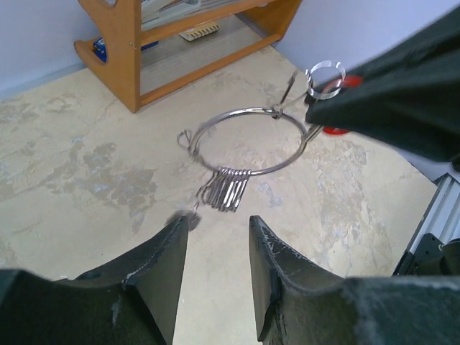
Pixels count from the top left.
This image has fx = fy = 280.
Would the gripper still be short of the stapler at (159, 12) after advancing 31 cm in the direction it points? (yes/no)
Yes
which way to nudge the arm for the stapler at (159, 12), left or right
left
